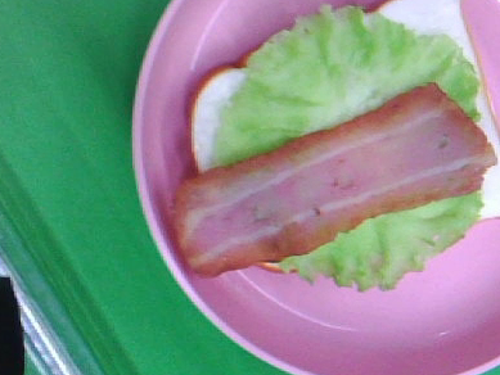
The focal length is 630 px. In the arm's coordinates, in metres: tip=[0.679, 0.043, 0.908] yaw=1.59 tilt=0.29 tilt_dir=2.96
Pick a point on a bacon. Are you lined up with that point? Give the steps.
Bacon: pixel (269, 207)
Spot straight below the gripper: (248, 200)
Offset right in the image ≈ 0.009 m
Offset up in the image ≈ -0.003 m
Image right, in the arm's axes = (cos(yaw), sin(yaw)) = (cos(1.59), sin(1.59)) = (-0.019, 1.000)
Image up, in the arm's axes = (-sin(yaw), cos(yaw)) = (-1.000, -0.019)
Move = offset right × image right + offset up × image up = 0.009 × (-0.019, 1.000) + (-0.003) × (-1.000, -0.019) = (0.003, 0.009) m
Target = tip + move = (0.679, 0.043) + (0.003, 0.009) = (0.682, 0.052) m
Length of the move = √(0.003² + 0.009²) = 0.009 m
Lined up (within 0.02 m)? 0.009 < 0.02, so yes
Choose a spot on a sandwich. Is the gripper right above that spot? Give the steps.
Sandwich: pixel (383, 85)
Spot straight below the gripper: (248, 200)
Offset right in the image ≈ 0.057 m
Offset up in the image ≈ 0.048 m
Image right, in the arm's axes = (cos(yaw), sin(yaw)) = (cos(1.59), sin(1.59)) = (-0.019, 1.000)
Image up, in the arm's axes = (-sin(yaw), cos(yaw)) = (-1.000, -0.019)
Move = offset right × image right + offset up × image up = 0.057 × (-0.019, 1.000) + 0.048 × (-1.000, -0.019) = (-0.049, 0.056) m
Target = tip + move = (0.679, 0.043) + (-0.049, 0.056) = (0.630, 0.099) m
Length of the move = √((-0.049)² + 0.056²) = 0.074 m
Lined up (within 0.02 m)? 0.074 ≥ 0.02, so no
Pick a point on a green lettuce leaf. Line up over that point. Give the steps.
Green lettuce leaf: pixel (346, 59)
Spot straight below the gripper: (248, 200)
Offset right in the image ≈ 0.040 m
Offset up in the image ≈ 0.059 m
Image right, in the arm's axes = (cos(yaw), sin(yaw)) = (cos(1.59), sin(1.59)) = (-0.019, 1.000)
Image up, in the arm's axes = (-sin(yaw), cos(yaw)) = (-1.000, -0.019)
Move = offset right × image right + offset up × image up = 0.040 × (-0.019, 1.000) + 0.059 × (-1.000, -0.019) = (-0.060, 0.039) m
Target = tip + move = (0.679, 0.043) + (-0.060, 0.039) = (0.619, 0.082) m
Length of the move = √((-0.060)² + 0.039²) = 0.072 m
Lined up before moving (within 0.02 m)? 0.072 ≥ 0.02, so no
